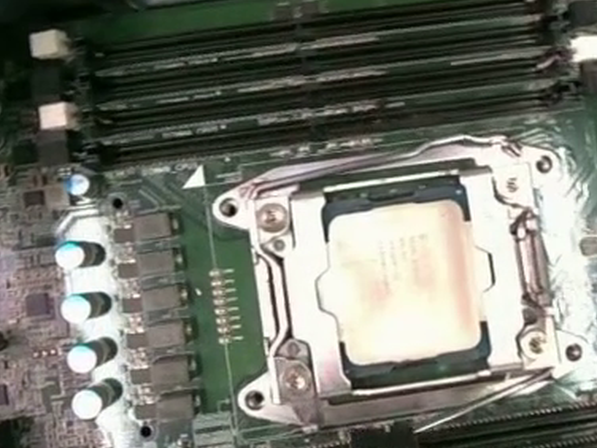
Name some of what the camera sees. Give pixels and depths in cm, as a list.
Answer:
- thin metal lever rod [486,399]: 18.0 cm
- silver cpu cover [300,288]: 17.9 cm

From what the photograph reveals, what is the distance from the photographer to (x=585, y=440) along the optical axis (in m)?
0.18

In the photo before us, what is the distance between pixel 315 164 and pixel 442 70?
47 millimetres

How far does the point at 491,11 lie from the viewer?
182 mm

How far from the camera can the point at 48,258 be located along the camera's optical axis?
188mm

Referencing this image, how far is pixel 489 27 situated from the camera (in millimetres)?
183

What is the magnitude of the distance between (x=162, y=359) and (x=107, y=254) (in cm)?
3.5

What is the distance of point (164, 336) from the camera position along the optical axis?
0.587 feet

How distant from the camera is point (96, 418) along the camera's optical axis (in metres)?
0.18

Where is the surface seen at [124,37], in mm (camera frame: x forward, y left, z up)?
(189, 51, 55)

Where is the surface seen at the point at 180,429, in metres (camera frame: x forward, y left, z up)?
(0.184, 0.034, -0.059)

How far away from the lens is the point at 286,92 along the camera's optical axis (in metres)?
0.18

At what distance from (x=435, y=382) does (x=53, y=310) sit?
0.366 feet

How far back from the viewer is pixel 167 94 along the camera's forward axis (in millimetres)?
188

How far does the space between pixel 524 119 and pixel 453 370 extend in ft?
0.25
